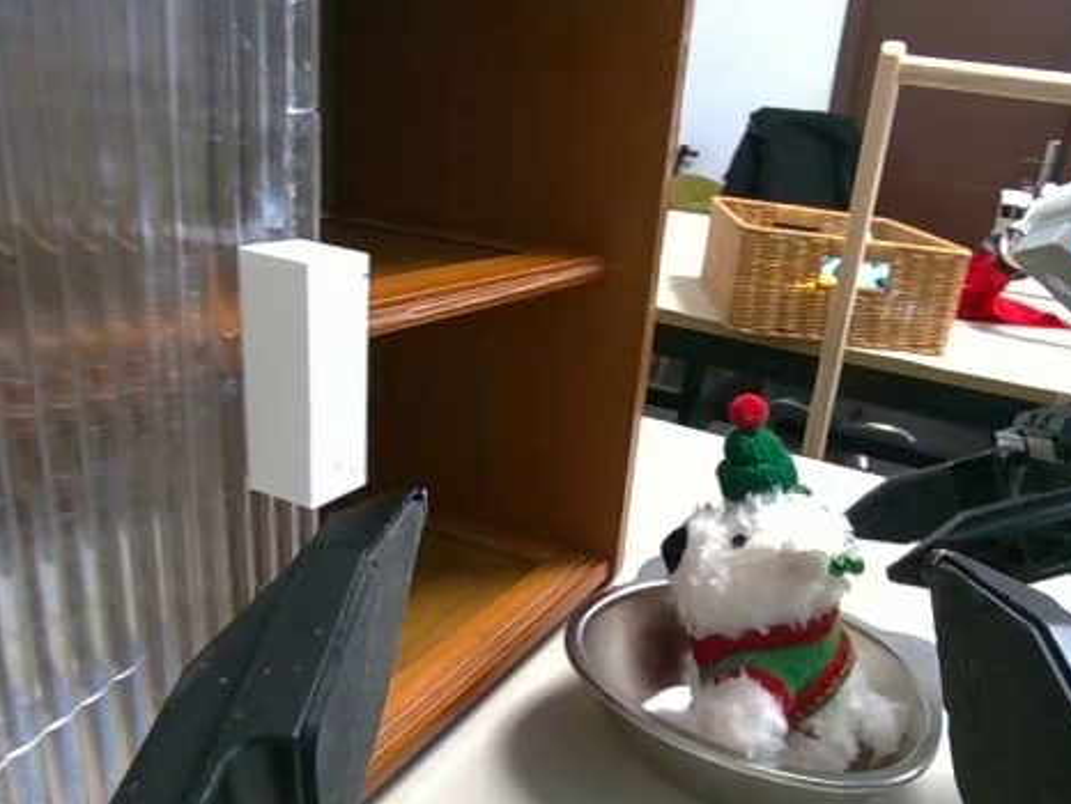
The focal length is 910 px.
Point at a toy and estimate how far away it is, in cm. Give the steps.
Location: (764, 561)
Opposite edges: (681, 615), (862, 563)
Apparent size = √((862 − 681)² + (615 − 563)²) = 188 px
Real size ≈ 7.0 cm
Depth = focal length × real size / apparent size = 910 × 7.0 / 188 = 33.9 cm
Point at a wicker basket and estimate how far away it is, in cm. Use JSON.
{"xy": [768, 251], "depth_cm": 112.2}
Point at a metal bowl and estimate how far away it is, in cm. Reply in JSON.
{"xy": [626, 637], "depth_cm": 40.5}
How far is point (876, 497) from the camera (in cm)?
38.5
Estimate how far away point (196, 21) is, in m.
0.18
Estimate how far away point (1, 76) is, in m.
0.15
